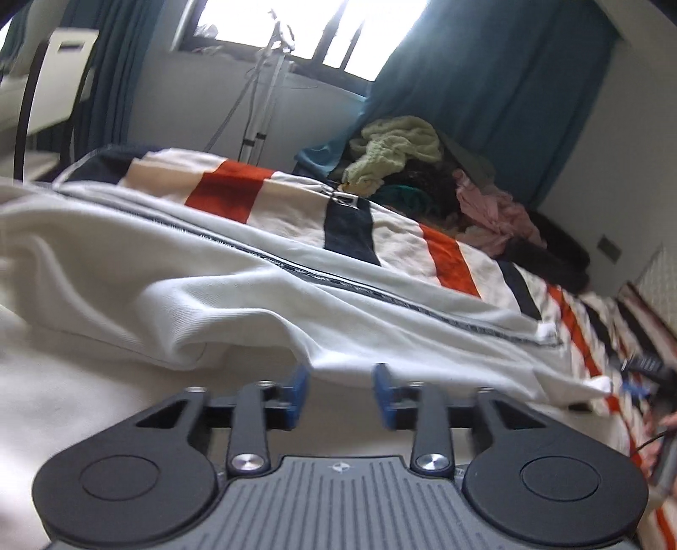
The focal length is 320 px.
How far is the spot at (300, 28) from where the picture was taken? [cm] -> Approximately 125.1 cm.
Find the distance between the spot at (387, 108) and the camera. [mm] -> Approximately 1386 mm.
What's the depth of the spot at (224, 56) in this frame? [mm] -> Approximately 1144 mm.
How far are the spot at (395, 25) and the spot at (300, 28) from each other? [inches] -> Approximately 20.7 in.
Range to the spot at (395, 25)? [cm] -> Approximately 127.0 cm.
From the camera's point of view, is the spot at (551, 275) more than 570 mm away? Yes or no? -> Yes.
